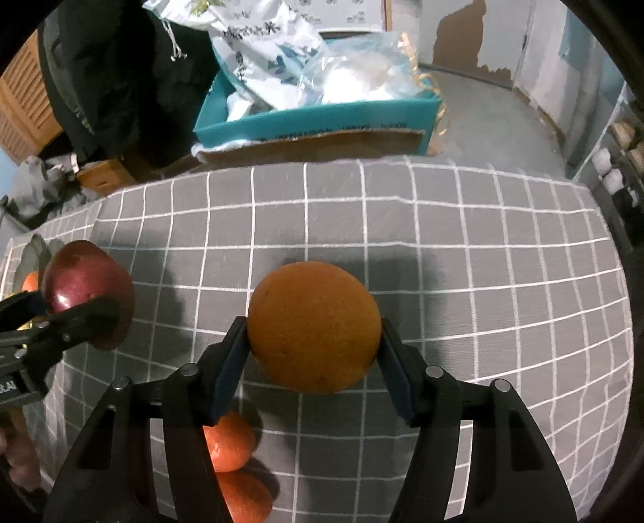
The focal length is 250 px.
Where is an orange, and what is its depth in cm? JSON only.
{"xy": [314, 320], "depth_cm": 9.0}
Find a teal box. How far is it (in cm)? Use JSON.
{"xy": [410, 113], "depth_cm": 27.3}
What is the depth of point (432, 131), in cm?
30.1
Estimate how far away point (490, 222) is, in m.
0.16
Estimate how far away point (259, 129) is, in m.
0.29
